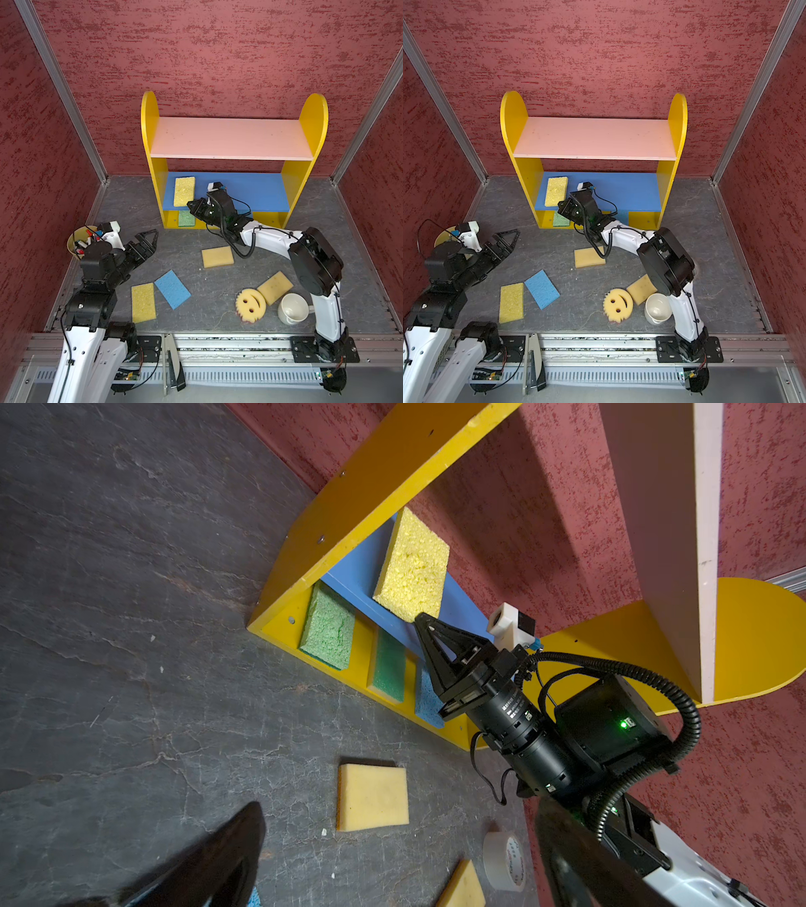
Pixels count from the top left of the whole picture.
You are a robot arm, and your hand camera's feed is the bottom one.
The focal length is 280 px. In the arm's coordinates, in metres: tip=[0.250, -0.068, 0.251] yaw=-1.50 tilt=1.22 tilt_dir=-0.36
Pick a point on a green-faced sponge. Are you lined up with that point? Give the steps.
Green-faced sponge: at (387, 666)
Spot straight below the gripper: (170, 834)
Gap right in the picture ≈ 0.217 m
Gap up in the picture ≈ 0.226 m
Picture right, in the arm's axes = (cos(yaw), sin(yaw)) = (cos(-1.50), sin(-1.50)) = (0.071, -0.997)
Picture up, in the arm's axes = (-sin(yaw), cos(yaw)) = (0.997, 0.071)
Move = gap right × picture right + gap up × picture up = 0.217 × (0.071, -0.997) + 0.226 × (0.997, 0.071) = (0.241, -0.200) m
New position = tip + move = (0.250, -0.068) + (0.241, -0.200) = (0.491, -0.268) m
Length of the move = √(0.241² + (-0.200)²) = 0.313 m
Lined up (within 0.02 m)? 0.313 ≥ 0.02, so no
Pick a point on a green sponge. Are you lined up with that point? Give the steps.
Green sponge: at (327, 631)
Spot straight below the gripper: (170, 834)
Gap right in the picture ≈ 0.095 m
Gap up in the picture ≈ 0.227 m
Picture right, in the arm's axes = (cos(yaw), sin(yaw)) = (cos(-1.50), sin(-1.50)) = (0.071, -0.997)
Picture up, in the arm's axes = (-sin(yaw), cos(yaw)) = (0.997, 0.071)
Move = gap right × picture right + gap up × picture up = 0.095 × (0.071, -0.997) + 0.227 × (0.997, 0.071) = (0.233, -0.079) m
New position = tip + move = (0.250, -0.068) + (0.233, -0.079) = (0.483, -0.147) m
Length of the move = √(0.233² + (-0.079)²) = 0.246 m
Lined up (within 0.02 m)? 0.246 ≥ 0.02, so no
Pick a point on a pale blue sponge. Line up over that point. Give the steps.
Pale blue sponge: at (426, 699)
Spot straight below the gripper: (170, 834)
Gap right in the picture ≈ 0.327 m
Gap up in the picture ≈ 0.207 m
Picture right, in the arm's axes = (cos(yaw), sin(yaw)) = (cos(-1.50), sin(-1.50)) = (0.071, -0.997)
Picture up, in the arm's axes = (-sin(yaw), cos(yaw)) = (0.997, 0.071)
Move = gap right × picture right + gap up × picture up = 0.327 × (0.071, -0.997) + 0.207 × (0.997, 0.071) = (0.230, -0.311) m
New position = tip + move = (0.250, -0.068) + (0.230, -0.311) = (0.480, -0.379) m
Length of the move = √(0.230² + (-0.311)²) = 0.387 m
Lined up to begin with (within 0.02 m)? 0.387 ≥ 0.02, so no
